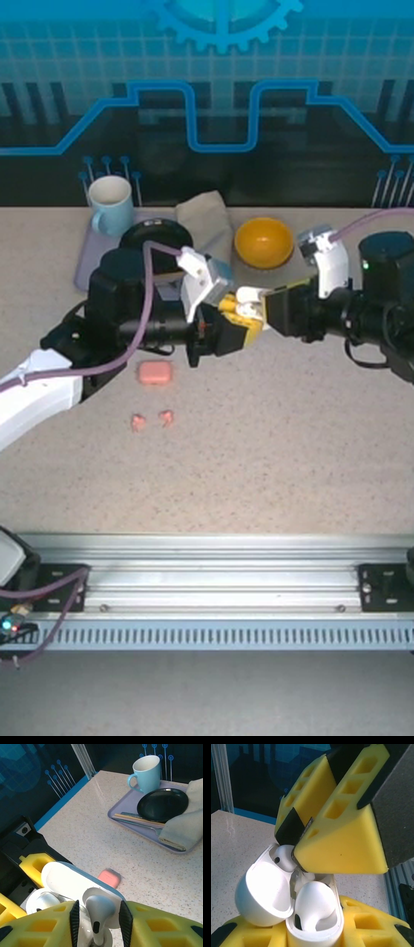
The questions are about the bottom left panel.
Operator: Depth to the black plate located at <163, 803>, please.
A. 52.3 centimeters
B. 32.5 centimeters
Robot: A
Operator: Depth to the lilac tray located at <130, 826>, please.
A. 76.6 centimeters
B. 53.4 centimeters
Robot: B
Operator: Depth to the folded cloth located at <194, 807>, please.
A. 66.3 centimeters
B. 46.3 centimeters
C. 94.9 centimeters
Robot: B
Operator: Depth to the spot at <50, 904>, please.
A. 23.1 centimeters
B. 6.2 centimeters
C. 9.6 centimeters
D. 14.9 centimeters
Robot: C
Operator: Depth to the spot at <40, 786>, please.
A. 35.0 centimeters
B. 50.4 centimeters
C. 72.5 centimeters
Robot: C
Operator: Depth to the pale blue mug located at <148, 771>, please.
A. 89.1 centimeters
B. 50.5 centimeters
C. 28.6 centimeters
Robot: B
